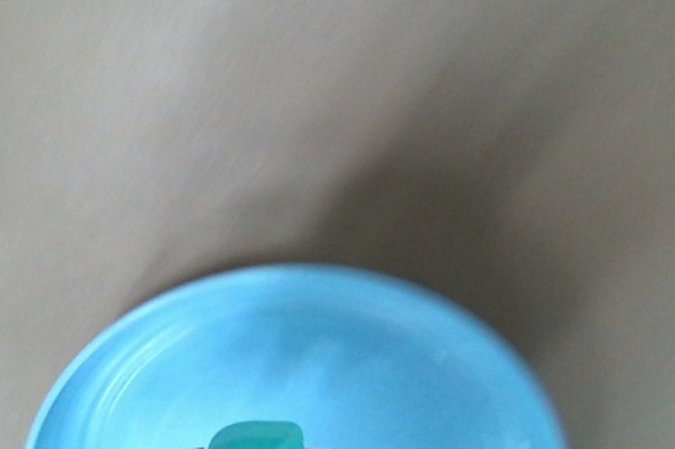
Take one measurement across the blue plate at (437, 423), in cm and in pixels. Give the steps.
Real size ≈ 17.3 cm
Edge pixels: (45, 400), (560, 432)
Size in pixels = √((560 − 45)² + (432 − 400)²) = 516 px
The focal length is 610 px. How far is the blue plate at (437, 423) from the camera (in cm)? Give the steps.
Depth = focal length × real size ÷ size in pixels = 610 × 17.3 ÷ 516 = 20.5 cm
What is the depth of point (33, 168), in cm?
20.4
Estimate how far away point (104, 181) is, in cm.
20.5
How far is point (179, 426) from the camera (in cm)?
22.4
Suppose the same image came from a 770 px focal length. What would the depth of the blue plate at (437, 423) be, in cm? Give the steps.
Depth = focal length × real size ÷ size in pixels = 770 × 17.3 ÷ 516 = 25.8 cm
